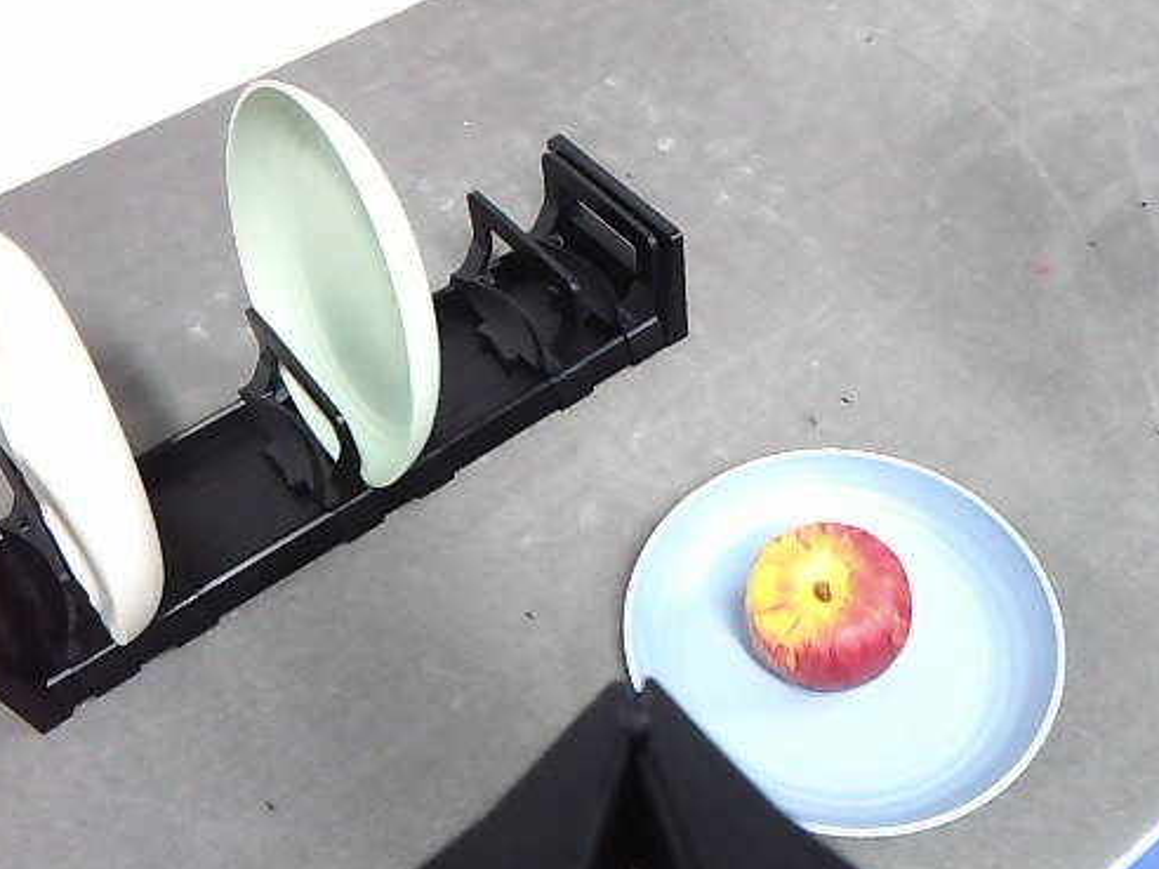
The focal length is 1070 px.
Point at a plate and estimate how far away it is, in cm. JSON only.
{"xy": [969, 712], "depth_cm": 48.1}
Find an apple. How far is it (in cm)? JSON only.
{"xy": [828, 606], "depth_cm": 45.7}
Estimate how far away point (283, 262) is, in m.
0.58
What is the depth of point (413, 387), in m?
0.47
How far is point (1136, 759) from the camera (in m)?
0.47
